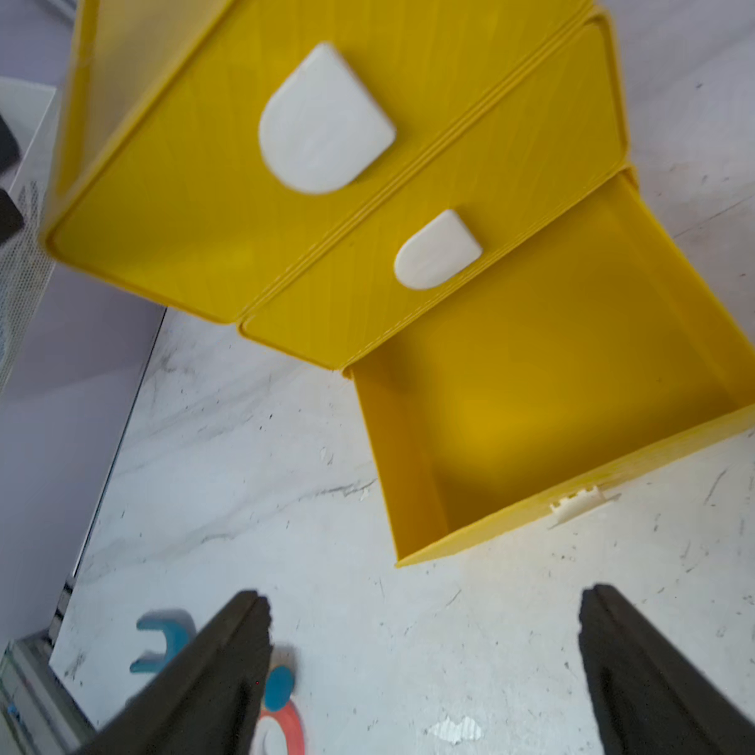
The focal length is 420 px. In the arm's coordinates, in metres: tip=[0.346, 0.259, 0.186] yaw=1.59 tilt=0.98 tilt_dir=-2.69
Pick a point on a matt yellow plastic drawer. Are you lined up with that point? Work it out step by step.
Matt yellow plastic drawer: pixel (534, 155)
Spot straight below the gripper: (587, 578)
Gap right in the image ≈ 0.027 m (measured in the arm's xy plane; from this camera angle, the point appears left of the landing spot)
Gap up in the image ≈ 0.154 m
Image right, in the arm's axes = (cos(yaw), sin(yaw)) = (cos(1.59), sin(1.59)) = (-0.019, 1.000)
Image up, in the arm's axes = (-sin(yaw), cos(yaw)) = (-1.000, -0.019)
Move = gap right × image right + gap up × image up = 0.027 × (-0.019, 1.000) + 0.154 × (-1.000, -0.019) = (-0.155, 0.024) m
New position = tip + move = (0.346, 0.259) + (-0.155, 0.024) = (0.191, 0.283) m
Length of the move = √((-0.155)² + 0.024²) = 0.157 m
Lined up (within 0.02 m)? 0.157 ≥ 0.02, so no
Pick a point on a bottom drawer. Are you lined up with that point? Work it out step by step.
Bottom drawer: pixel (580, 368)
Spot straight below the gripper: (587, 578)
Gap right in the image ≈ 0.013 m
Gap up in the image ≈ 0.108 m
Image right, in the arm's axes = (cos(yaw), sin(yaw)) = (cos(1.59), sin(1.59)) = (-0.019, 1.000)
Image up, in the arm's axes = (-sin(yaw), cos(yaw)) = (-1.000, -0.019)
Move = gap right × image right + gap up × image up = 0.013 × (-0.019, 1.000) + 0.108 × (-1.000, -0.019) = (-0.108, 0.011) m
New position = tip + move = (0.346, 0.259) + (-0.108, 0.011) = (0.238, 0.270) m
Length of the move = √((-0.108)² + 0.011²) = 0.109 m
Lined up (within 0.02 m)? 0.109 ≥ 0.02, so no
